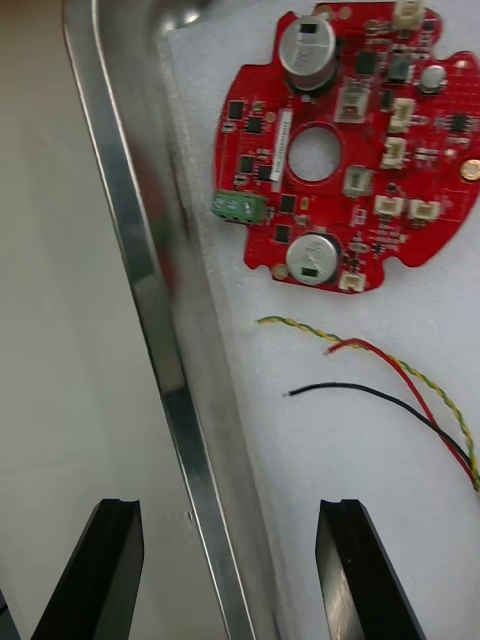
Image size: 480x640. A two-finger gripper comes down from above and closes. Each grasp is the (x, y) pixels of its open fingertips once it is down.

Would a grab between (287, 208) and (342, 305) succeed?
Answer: Yes

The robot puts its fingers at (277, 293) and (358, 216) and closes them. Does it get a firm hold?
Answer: Yes

